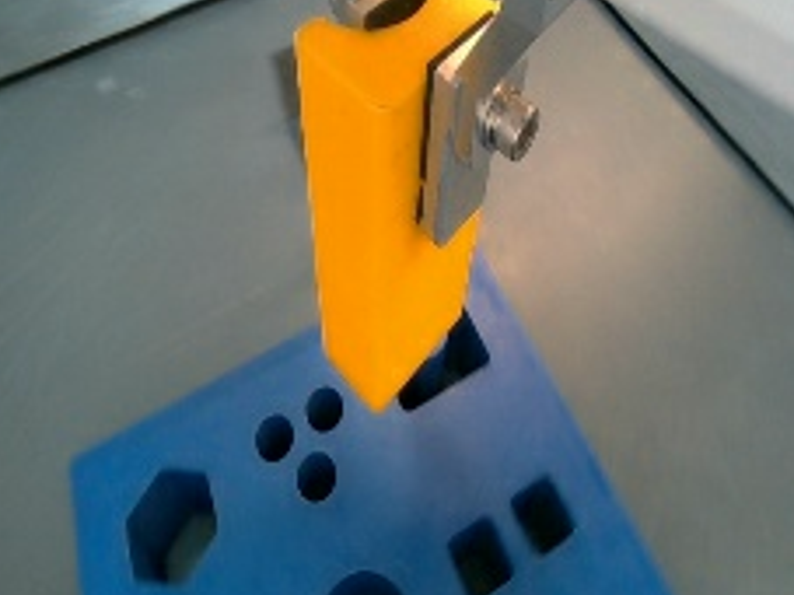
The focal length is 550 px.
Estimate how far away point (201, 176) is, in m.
0.416
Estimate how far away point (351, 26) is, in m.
0.126
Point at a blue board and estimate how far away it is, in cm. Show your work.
Pixel: (225, 537)
Edges: (75, 497), (613, 497)
Apparent size = 613 − 75 = 538 px
Real size ≈ 25.2 cm
Depth = focal length × real size / apparent size = 550 × 25.2 / 538 = 25.8 cm
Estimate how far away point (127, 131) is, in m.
0.441
